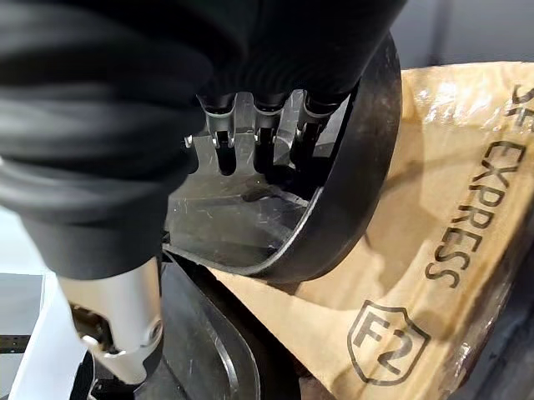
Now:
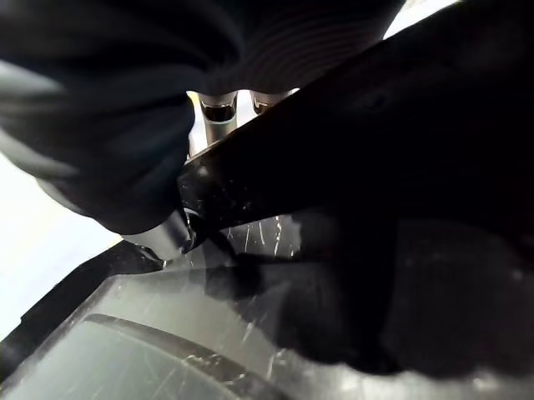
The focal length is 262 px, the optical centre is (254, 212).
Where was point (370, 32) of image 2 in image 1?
moved
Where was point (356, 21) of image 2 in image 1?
moved
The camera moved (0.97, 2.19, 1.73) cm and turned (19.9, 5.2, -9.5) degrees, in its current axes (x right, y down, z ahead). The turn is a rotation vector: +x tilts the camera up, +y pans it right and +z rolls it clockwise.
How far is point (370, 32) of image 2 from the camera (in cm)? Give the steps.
In image 1: it moved, so can't triangulate
Depth ≈ 6.2 cm
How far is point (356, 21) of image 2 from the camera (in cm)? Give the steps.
In image 1: it moved, so can't triangulate
Depth ≈ 6.0 cm
